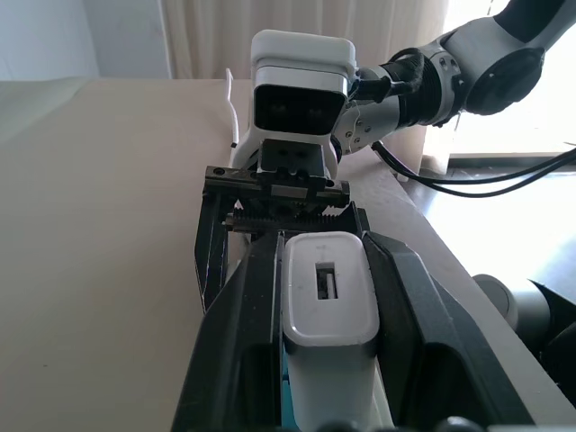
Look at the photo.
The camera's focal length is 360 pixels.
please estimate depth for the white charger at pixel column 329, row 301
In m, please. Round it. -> 0.08
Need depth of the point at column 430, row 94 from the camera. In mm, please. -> 280
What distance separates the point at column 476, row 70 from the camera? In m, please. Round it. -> 0.27
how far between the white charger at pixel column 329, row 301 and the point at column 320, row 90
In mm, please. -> 104
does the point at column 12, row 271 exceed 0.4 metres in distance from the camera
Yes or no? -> no
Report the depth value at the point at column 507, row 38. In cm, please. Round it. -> 26
